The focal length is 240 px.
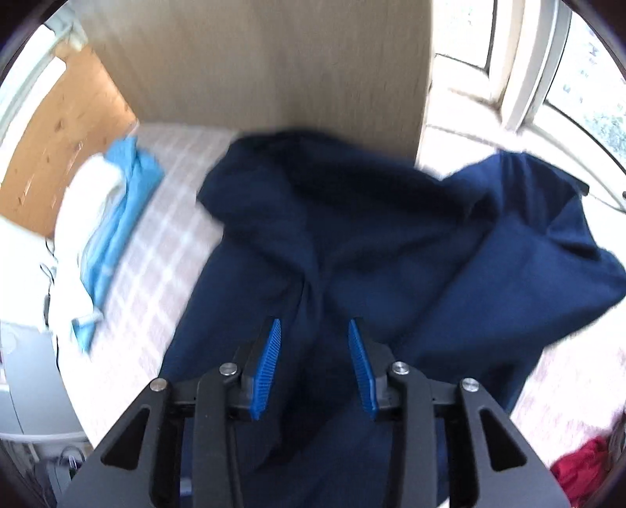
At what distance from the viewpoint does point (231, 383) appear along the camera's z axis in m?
0.068

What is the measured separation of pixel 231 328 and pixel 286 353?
0.040 meters

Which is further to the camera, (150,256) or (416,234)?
(150,256)

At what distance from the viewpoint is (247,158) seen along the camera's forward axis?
6.52 inches

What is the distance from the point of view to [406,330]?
127 millimetres

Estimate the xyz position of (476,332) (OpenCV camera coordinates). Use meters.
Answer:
(0.094, 0.041, 0.110)

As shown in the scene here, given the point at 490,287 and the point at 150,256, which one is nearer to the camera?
the point at 490,287

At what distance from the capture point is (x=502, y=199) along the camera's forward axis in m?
0.129

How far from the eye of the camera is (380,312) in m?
0.136

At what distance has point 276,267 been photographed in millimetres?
156

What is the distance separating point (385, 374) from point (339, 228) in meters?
0.103

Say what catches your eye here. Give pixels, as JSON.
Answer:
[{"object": "bay window", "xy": [548, 70]}, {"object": "board", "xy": [313, 63]}]

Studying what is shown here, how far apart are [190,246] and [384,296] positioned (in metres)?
0.159

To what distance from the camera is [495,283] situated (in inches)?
4.69

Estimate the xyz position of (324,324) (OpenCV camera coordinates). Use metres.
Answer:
(0.007, 0.038, 0.142)

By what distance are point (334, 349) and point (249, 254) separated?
3.30 inches

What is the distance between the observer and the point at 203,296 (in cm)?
15.7

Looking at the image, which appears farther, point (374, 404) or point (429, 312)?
point (429, 312)
